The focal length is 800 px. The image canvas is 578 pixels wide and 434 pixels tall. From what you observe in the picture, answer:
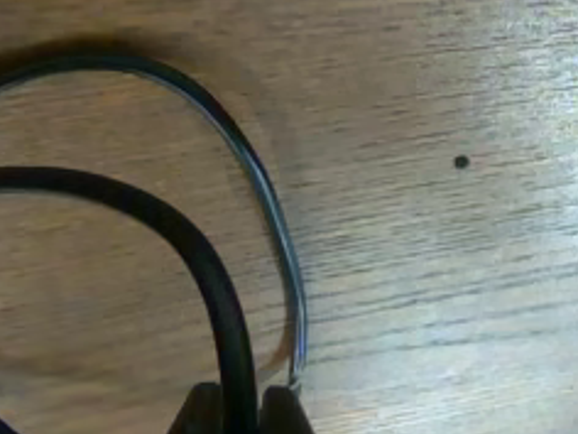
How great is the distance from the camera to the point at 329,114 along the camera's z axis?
152mm

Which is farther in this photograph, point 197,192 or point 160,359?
point 160,359

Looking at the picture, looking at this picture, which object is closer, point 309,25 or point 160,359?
point 309,25

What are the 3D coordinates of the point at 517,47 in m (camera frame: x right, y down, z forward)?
(0.044, -0.033, 0.153)

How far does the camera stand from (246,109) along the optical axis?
5.77 inches

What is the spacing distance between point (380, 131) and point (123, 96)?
0.168 ft

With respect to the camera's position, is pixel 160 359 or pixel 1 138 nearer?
pixel 1 138

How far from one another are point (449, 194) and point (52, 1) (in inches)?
3.65

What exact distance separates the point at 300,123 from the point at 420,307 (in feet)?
0.214

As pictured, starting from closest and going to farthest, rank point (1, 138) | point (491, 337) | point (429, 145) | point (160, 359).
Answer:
point (1, 138), point (429, 145), point (160, 359), point (491, 337)

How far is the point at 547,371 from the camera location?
22.6 cm

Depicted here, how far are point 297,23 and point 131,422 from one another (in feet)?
0.356

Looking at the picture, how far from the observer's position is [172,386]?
19.0 cm

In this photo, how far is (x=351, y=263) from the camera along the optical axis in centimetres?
18.0

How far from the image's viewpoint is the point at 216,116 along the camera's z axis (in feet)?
0.474

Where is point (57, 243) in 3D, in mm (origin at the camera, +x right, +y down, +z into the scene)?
(-45, 5, 155)

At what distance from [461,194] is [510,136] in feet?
0.055

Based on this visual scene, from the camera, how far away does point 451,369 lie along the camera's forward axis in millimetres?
214

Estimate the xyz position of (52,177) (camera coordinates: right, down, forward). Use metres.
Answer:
(-0.043, -0.007, 0.143)

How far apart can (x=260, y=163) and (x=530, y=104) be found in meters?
0.057

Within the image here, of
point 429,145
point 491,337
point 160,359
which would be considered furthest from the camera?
point 491,337

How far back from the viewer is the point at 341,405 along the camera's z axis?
0.697ft

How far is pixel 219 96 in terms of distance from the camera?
0.469 ft
